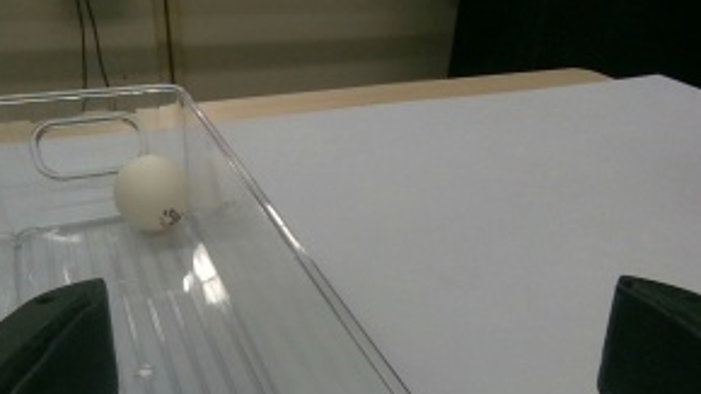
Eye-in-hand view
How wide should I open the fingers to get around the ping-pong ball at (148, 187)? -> 3.8cm
